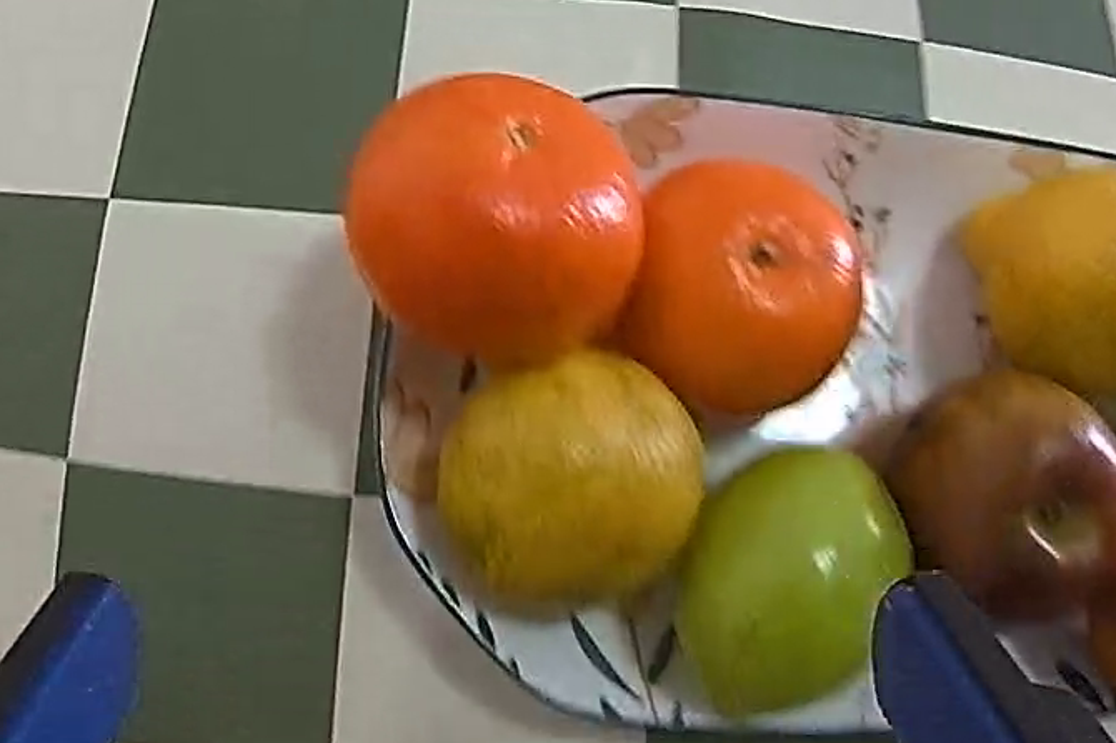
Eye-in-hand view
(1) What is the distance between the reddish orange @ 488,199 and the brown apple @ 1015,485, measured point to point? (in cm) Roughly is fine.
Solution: 13 centimeters or so.
